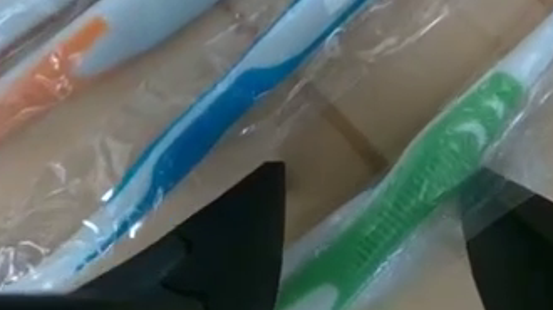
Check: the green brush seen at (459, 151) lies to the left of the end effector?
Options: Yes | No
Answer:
No
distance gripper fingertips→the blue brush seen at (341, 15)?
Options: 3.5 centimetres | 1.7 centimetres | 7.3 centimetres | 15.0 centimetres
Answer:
3.5 centimetres
